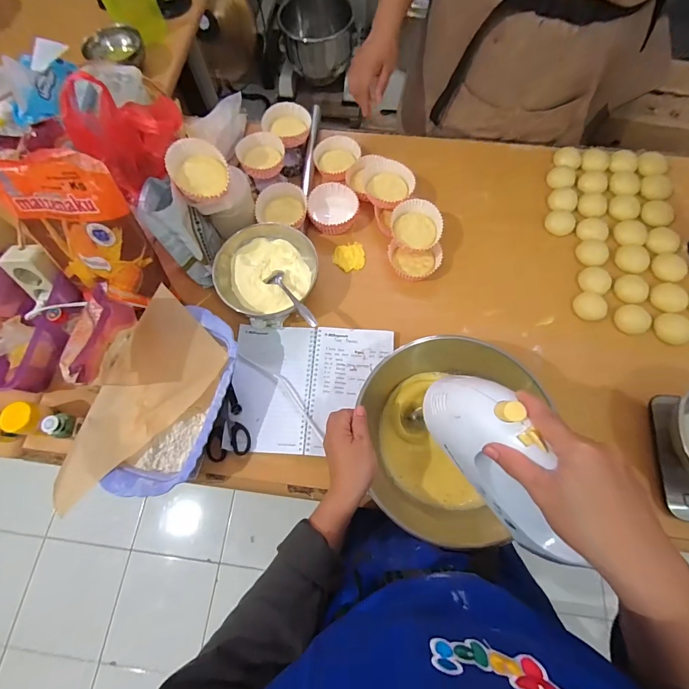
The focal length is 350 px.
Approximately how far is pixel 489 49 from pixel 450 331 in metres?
0.483

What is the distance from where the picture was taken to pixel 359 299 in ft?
2.091

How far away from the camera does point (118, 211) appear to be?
47.2 cm

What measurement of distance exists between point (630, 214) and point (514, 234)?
0.707 ft

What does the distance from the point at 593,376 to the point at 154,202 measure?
2.463 ft

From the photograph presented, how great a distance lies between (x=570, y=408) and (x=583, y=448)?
1.229 ft

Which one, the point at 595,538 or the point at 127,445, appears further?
the point at 127,445

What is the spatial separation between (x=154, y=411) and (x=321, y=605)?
0.341m

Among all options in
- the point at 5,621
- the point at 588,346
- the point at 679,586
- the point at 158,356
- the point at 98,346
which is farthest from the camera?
the point at 5,621

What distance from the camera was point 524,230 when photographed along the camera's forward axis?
68.1 cm

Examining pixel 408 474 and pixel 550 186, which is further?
pixel 550 186

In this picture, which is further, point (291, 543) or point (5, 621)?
point (5, 621)

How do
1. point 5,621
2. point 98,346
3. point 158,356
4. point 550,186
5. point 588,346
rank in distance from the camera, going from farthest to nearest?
point 5,621
point 550,186
point 588,346
point 158,356
point 98,346

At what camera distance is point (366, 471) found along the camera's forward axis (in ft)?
1.396

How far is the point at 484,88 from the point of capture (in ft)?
2.133

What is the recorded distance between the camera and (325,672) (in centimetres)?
22.1

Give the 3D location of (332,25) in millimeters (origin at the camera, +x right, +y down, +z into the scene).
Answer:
(-51, -1397, 1553)

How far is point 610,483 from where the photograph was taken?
24.6 centimetres

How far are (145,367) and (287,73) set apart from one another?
5.792ft

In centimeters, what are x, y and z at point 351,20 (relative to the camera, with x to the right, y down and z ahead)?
(2.9, -143.0, 156.5)

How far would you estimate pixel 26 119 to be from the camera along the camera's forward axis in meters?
0.605

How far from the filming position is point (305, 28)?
154.9cm

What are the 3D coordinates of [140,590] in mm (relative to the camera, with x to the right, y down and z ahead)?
(-685, 829, 1194)
